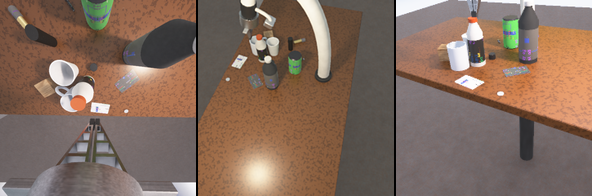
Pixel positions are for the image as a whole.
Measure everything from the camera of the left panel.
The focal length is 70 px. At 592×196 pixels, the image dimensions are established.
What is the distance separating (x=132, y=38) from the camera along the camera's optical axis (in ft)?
0.76

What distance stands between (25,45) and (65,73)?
0.489 feet

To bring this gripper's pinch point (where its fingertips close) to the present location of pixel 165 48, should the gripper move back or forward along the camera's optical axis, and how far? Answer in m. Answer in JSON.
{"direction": "back", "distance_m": 0.044}

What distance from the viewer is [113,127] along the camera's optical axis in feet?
5.25

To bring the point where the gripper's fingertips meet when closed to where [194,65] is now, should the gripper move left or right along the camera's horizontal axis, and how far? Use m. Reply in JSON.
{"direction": "right", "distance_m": 0.360}

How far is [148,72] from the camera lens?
0.905 feet

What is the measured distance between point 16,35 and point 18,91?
203 millimetres

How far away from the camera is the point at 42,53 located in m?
0.25

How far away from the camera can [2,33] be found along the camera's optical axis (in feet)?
0.73

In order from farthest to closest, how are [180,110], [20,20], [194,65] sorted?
1. [180,110]
2. [194,65]
3. [20,20]

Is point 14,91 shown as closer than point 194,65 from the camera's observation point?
No

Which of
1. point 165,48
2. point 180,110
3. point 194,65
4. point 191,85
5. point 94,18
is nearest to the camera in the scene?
point 165,48

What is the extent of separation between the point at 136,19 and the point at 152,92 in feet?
0.85

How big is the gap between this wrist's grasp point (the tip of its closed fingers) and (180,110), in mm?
462

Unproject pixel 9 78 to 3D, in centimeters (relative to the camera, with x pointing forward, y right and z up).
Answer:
(28.5, -34.8, 7.5)

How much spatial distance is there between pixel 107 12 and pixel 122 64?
14.4cm

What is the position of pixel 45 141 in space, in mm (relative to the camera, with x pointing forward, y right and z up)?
(1802, -1300, -1074)

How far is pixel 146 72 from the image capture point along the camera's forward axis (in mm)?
276

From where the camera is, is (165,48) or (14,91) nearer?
(165,48)

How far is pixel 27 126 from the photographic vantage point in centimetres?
156.6

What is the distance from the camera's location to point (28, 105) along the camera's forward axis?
1.119ft

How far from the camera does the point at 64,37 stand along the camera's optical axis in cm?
22.8

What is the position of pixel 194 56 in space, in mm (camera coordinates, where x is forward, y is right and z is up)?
(253, 339, 146)

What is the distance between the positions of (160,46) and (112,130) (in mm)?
1759

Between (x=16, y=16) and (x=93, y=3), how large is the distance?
9.10 inches

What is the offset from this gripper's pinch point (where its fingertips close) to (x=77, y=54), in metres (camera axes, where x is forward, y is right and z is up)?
(0.102, -0.066, 0.194)
